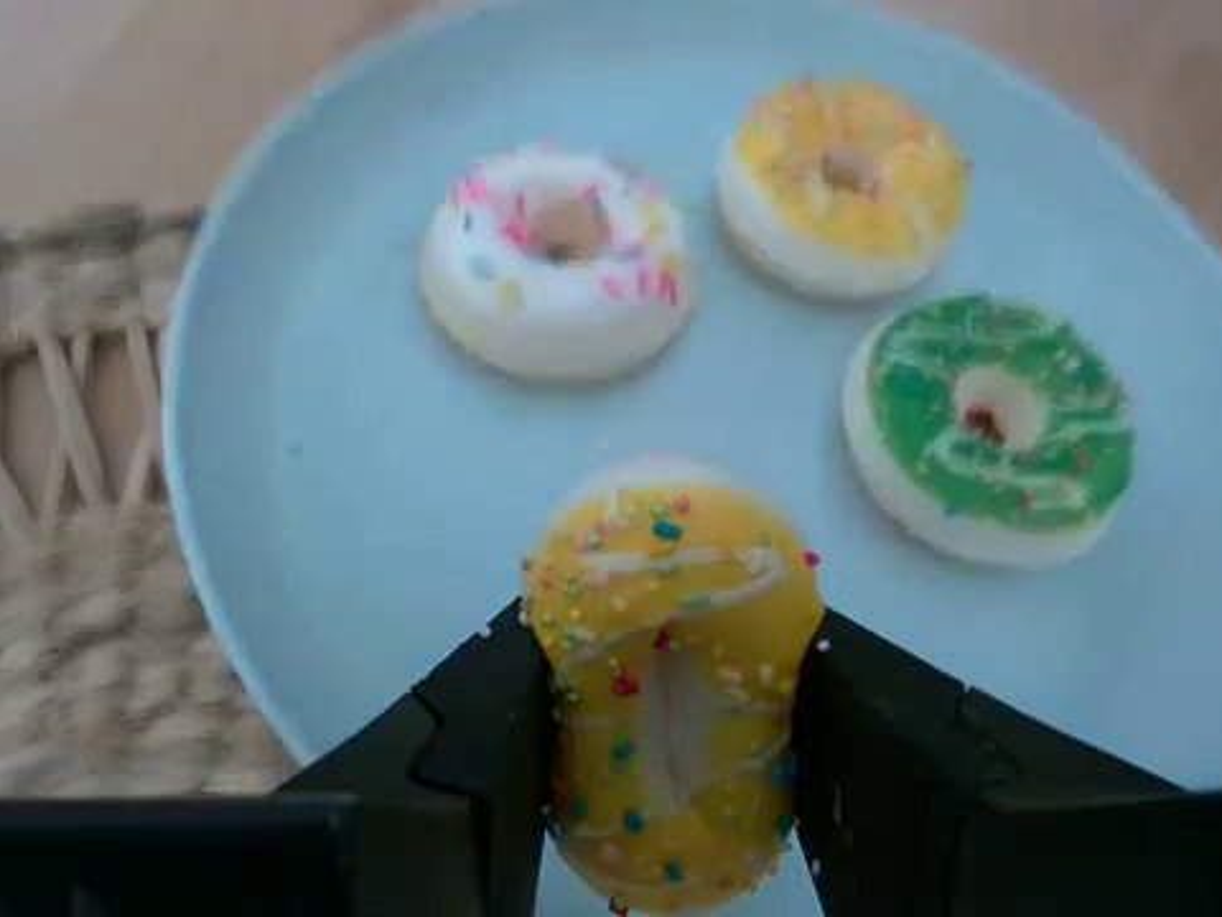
Estimate the camera's range to the green donut at (x=994, y=393).
Answer:
about 12.1 cm
Nearer to camera: the white pink-sprinkled donut at (x=553, y=253), or the small yellow donut at (x=673, y=602)?
Answer:
the small yellow donut
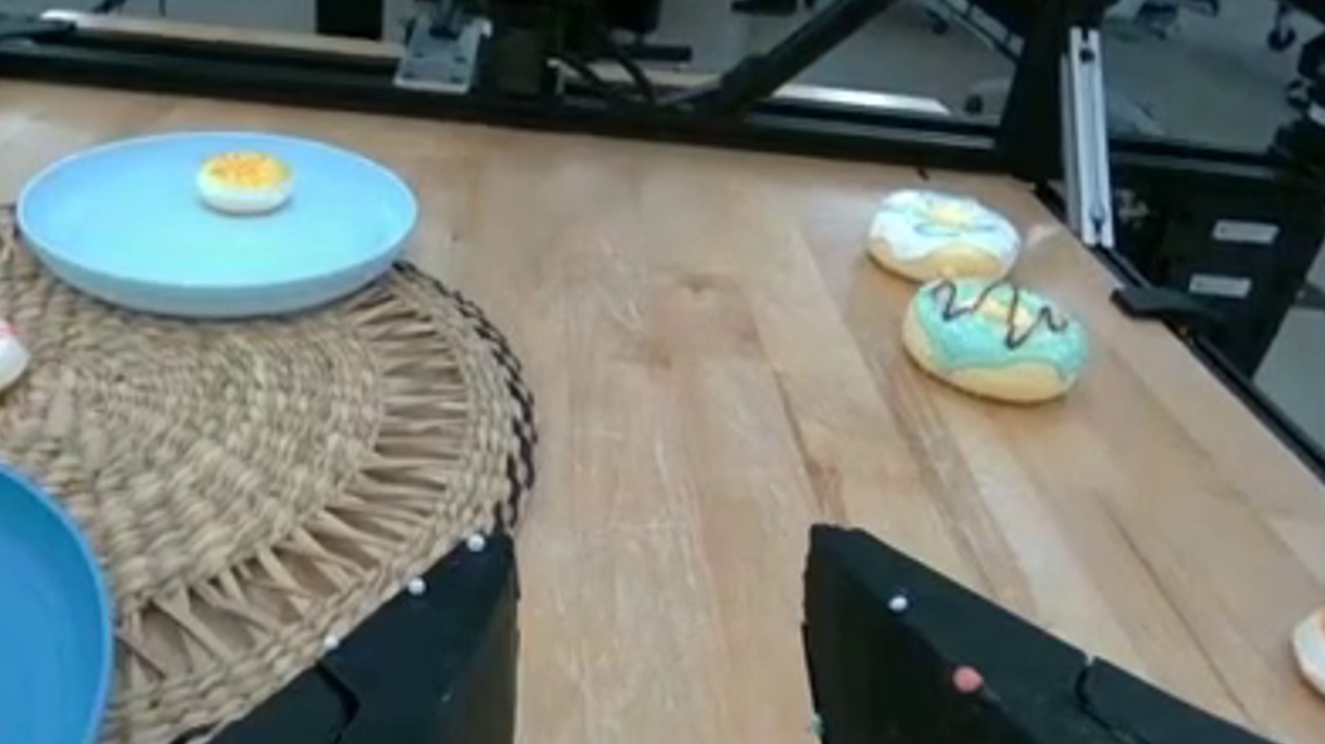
Estimate the camera's range to the plate at (x=160, y=255).
Answer:
about 51.3 cm
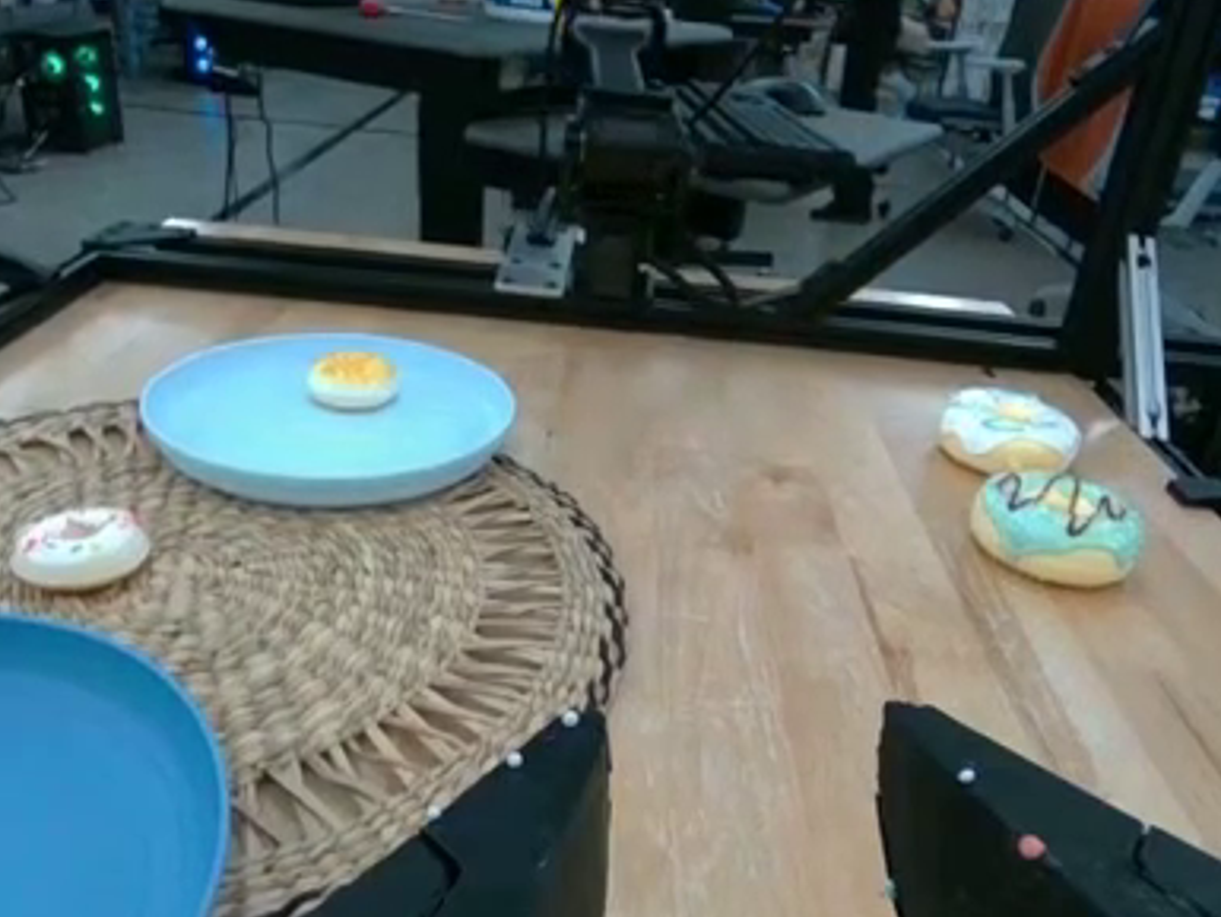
Estimate the camera's range to the donut at (x=1057, y=528).
Answer:
about 48.6 cm
